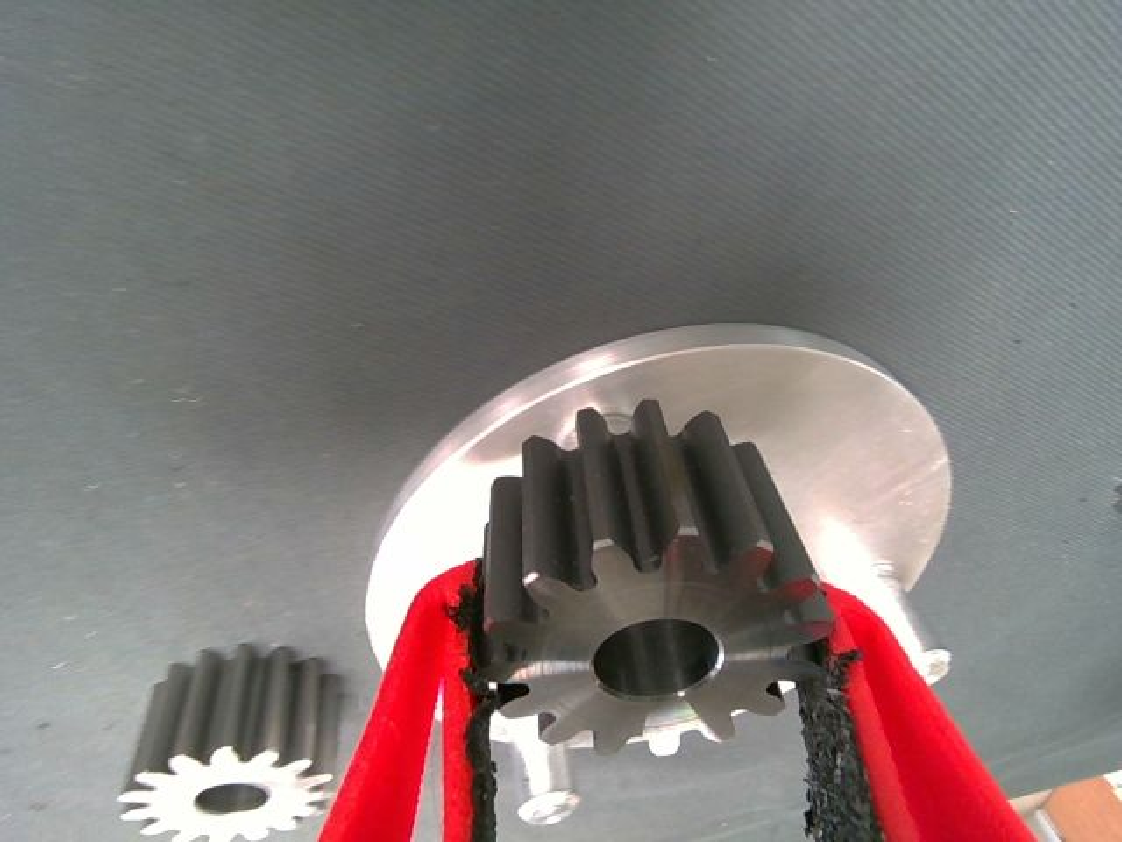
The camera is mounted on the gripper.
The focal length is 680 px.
[request] How wide do my fingers need to spread to hold the gear seen at (653, 597), in inches? Return JSON.
[reply] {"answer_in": 1.5}
